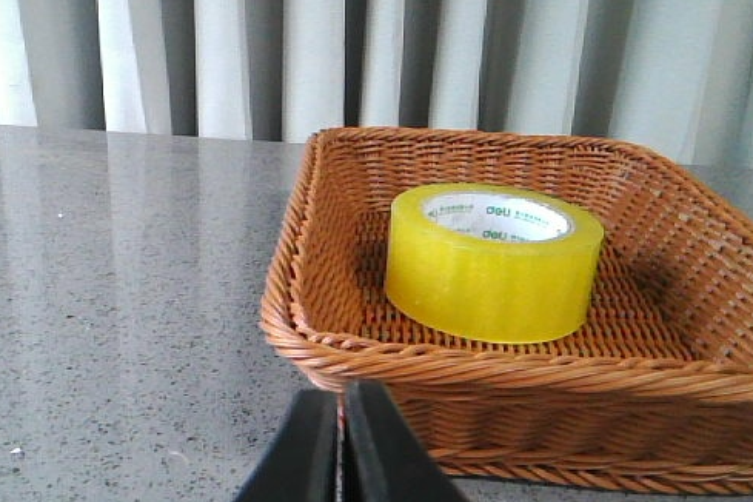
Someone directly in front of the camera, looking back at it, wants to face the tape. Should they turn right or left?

left

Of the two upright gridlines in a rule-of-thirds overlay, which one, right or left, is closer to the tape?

right

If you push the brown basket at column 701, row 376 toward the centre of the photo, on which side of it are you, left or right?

right

